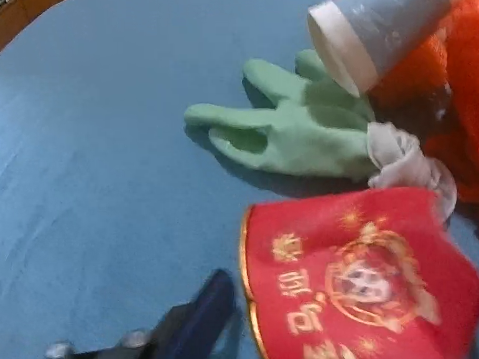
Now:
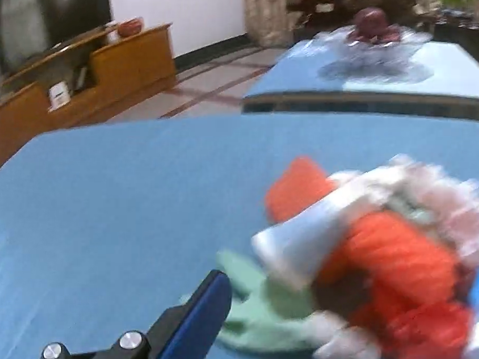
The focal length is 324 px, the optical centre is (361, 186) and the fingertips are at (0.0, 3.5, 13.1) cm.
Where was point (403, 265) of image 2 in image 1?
out of view
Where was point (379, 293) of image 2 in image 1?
[470, 109]
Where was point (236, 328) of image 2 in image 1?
[256, 138]
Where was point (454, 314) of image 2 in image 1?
out of view
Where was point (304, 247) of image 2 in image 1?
[381, 18]
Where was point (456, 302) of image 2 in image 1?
out of view
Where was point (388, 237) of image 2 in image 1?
out of view
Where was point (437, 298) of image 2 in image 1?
out of view
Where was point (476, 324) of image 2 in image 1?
out of view
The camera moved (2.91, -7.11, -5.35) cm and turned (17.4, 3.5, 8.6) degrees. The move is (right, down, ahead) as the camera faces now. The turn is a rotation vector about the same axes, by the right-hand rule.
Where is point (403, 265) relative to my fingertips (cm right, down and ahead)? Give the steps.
In image 1: out of view, so can't triangulate
Depth ≈ 17.7 cm
Right of the camera = (x − centre x) × depth / focal length = (403 − 361) × 17.7 / 324 = 2.3 cm
Down from the camera = (y − centre y) × depth / focal length = (265 − 186) × 17.7 / 324 = 4.3 cm
From the fingertips = (right, down, depth) − fingertips = (2.3, 4.3, 17.7) − (0.0, 3.5, 13.1) = (2.3, 0.8, 4.6) cm
If I closed now, would that point be between the fingertips? no
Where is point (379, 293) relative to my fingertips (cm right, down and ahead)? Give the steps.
In image 1: (470, 109)
Lens distortion: too large to triangulate
Depth ≈ 21.0 cm
Right of the camera ≈ 1.2 cm
Down from the camera ≈ 7.2 cm
From the fingertips = (right, down, depth) − fingertips = (1.2, 7.2, 21.0) − (0.0, 3.5, 13.1) = (1.2, 3.7, 7.9) cm
If I closed now, would that point be between the fingertips? no
